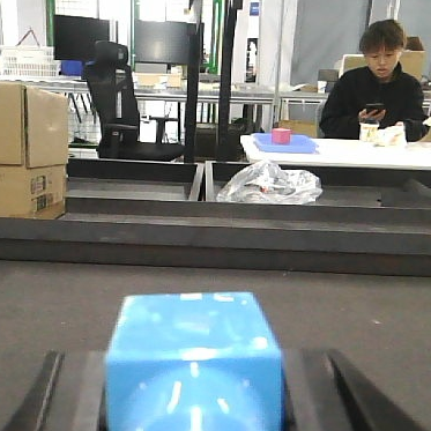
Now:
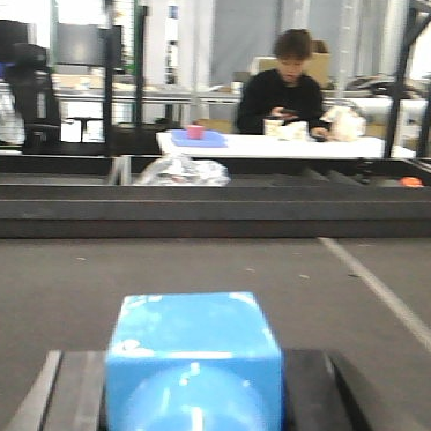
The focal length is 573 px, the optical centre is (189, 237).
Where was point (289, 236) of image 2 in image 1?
[415, 273]
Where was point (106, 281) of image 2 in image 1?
hidden
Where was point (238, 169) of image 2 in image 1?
[332, 179]
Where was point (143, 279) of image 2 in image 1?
hidden
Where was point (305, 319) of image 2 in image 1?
out of view
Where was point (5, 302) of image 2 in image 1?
[79, 352]
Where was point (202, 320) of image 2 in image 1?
moved
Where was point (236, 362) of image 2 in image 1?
moved
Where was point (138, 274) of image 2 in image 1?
hidden
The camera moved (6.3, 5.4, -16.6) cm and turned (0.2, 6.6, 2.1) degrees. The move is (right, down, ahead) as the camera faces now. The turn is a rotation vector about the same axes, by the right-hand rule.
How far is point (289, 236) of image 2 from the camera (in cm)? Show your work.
In image 1: (415, 273)
Lens distortion: small
Without the rotation = (415, 273) rotated by (-0.2, -6.6, -2.1) degrees = (343, 267)
Parallax in x = 343 − 289 = 54 px
Pixels from centre = 343 − 189 = 154 px
Depth = (focal length × move right − pixels from centre × move ahead) ÷ parallax = (573 × 6.3 − 154 × (-16.6)) ÷ 54 = (3609.9 − (-2556.4)) ÷ 54 = 6166.3 ÷ 54 = 114.2 cm
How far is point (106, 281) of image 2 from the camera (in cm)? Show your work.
In image 1: hidden, so can't triangulate
Depth by eye ≈ 92.1 cm
